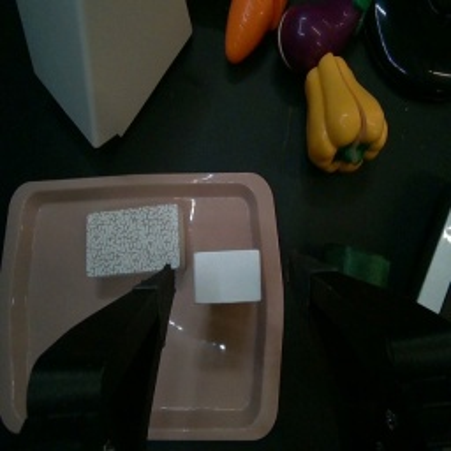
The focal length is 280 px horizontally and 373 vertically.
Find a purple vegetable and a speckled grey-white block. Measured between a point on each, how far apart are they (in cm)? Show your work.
Purple vegetable: at (319, 27), depth: about 17.9 cm
Speckled grey-white block: at (131, 238), depth: about 18.0 cm
Gap in the image plane: about 16.1 cm
Depth gap = 18.0 - 17.9 = 0.1 cm
Distance = sqrt(gap in the image plane^2 + depth gap^2) = sqrt(16.1^2 + 0.1^2) = 16.1 cm
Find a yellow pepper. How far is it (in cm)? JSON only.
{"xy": [344, 115], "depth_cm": 16.0}
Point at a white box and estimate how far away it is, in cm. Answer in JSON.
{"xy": [106, 64], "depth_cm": 16.8}
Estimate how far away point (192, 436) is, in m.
0.183
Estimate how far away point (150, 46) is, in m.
0.186
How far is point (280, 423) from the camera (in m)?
0.192
